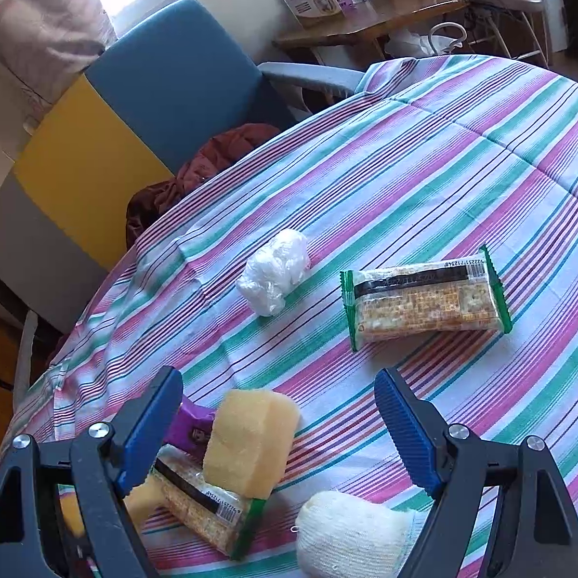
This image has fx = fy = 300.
<question>Sweeping a sheet leftward across the whole view, which ends up covered first: the yellow sponge or the rolled white sock @ (x=347, y=535)?
[A] the rolled white sock
[B] the yellow sponge</question>
<answer>[A]</answer>
<question>To get the yellow sponge sliding toward the rolled white sock @ (x=347, y=535), which side of it do I hit, right or left, camera view?
[A] left
[B] right</question>
<answer>[A]</answer>
<question>In a re-render with exponential distance fog, which would show stronger contrast, the rolled white sock @ (x=347, y=535) or the cracker pack?
[A] the cracker pack
[B] the rolled white sock</question>
<answer>[B]</answer>
